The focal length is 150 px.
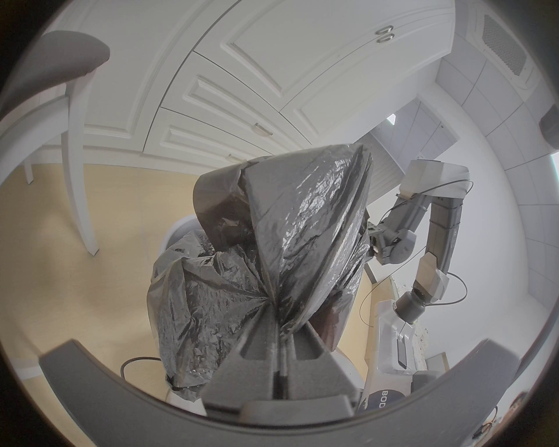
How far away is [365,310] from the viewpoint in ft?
4.479

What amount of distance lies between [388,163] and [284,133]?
6201 mm

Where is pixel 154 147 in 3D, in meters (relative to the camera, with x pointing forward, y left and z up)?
(0.399, 0.438, 0.269)

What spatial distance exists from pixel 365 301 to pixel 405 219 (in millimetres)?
1735

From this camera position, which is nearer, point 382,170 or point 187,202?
point 187,202

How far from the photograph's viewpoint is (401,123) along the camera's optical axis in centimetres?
294.8

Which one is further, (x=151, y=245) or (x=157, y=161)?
(x=157, y=161)

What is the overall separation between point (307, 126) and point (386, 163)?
6055 millimetres

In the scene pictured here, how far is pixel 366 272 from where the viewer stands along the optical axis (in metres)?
2.104

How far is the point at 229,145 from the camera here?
1.935 feet

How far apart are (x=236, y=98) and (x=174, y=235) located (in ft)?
1.568

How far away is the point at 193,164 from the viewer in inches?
22.73

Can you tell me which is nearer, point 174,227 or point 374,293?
point 174,227

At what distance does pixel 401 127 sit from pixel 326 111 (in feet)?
15.001

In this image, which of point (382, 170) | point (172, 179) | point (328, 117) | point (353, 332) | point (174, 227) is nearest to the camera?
point (174, 227)

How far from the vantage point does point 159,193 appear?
0.462 meters

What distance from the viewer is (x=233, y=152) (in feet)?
2.084

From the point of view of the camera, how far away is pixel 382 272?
2.003 m

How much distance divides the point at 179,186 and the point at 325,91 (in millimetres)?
750

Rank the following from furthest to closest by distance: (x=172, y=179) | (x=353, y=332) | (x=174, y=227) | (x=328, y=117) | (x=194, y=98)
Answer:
(x=353, y=332) → (x=328, y=117) → (x=172, y=179) → (x=194, y=98) → (x=174, y=227)

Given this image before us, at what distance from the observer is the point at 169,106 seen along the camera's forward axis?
31.2 centimetres

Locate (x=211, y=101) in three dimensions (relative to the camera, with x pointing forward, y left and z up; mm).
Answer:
(375, 215, 391)

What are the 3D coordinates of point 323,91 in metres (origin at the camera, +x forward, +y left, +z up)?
(0.508, -0.191, 0.575)
